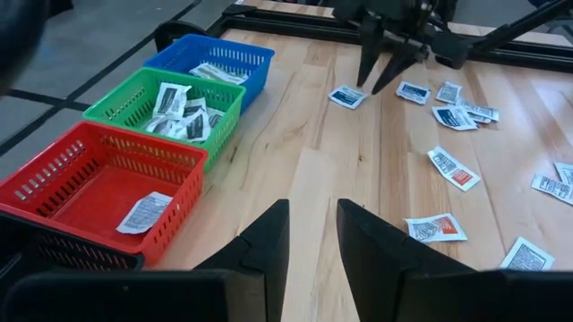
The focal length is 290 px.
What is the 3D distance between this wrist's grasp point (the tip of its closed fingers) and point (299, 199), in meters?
0.206

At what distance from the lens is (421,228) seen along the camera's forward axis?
0.956 ft

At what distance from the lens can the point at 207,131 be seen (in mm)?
335

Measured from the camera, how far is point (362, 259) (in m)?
0.079

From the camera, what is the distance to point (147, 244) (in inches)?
8.46

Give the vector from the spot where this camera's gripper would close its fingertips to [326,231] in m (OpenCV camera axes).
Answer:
(0.028, 0.048, 0.180)

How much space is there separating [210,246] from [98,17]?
3396 mm

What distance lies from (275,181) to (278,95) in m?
0.172

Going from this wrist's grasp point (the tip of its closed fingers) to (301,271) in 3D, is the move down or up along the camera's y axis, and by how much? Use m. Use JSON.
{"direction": "down", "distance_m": 0.078}

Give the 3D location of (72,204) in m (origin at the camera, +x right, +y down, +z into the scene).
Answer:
(-0.222, 0.042, 0.296)

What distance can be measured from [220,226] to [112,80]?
7.181ft

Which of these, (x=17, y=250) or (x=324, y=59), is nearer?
(x=17, y=250)

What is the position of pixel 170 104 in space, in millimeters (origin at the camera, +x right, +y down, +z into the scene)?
(-150, -76, 367)

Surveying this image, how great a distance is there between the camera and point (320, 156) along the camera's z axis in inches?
14.23

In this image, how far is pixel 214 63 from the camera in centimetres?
47.0

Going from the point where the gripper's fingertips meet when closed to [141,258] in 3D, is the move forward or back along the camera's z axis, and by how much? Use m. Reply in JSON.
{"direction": "forward", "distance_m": 0.098}

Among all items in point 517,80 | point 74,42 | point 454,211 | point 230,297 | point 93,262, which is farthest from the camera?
point 74,42

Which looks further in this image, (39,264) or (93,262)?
(39,264)

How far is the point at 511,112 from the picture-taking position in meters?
0.438

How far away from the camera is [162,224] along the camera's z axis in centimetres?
23.2

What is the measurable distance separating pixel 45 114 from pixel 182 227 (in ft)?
6.701

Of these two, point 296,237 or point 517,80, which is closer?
point 296,237

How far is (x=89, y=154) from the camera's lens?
0.313 meters

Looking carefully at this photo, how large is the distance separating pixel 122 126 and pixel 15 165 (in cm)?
167.0

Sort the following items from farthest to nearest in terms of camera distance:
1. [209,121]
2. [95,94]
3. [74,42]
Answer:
[74,42] → [95,94] → [209,121]

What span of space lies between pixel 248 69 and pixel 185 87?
12.1 centimetres

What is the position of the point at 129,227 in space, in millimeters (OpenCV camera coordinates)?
(-154, 62, 279)
